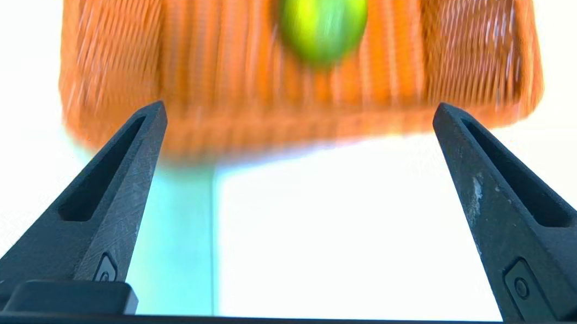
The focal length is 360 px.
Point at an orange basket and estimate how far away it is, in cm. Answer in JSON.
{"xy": [171, 41], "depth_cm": 31.2}
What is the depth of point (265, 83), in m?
0.301
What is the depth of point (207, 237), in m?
0.285
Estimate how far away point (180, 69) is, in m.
0.307
